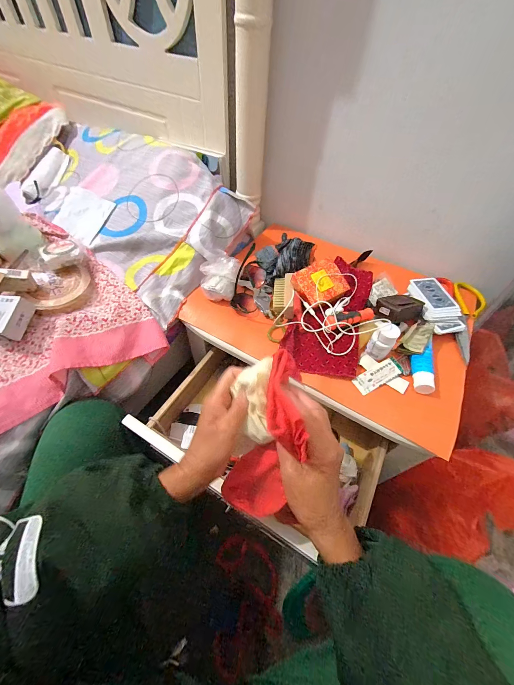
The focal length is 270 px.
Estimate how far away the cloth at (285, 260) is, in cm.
55.6
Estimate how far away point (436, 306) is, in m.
0.494
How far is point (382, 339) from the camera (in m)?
0.416
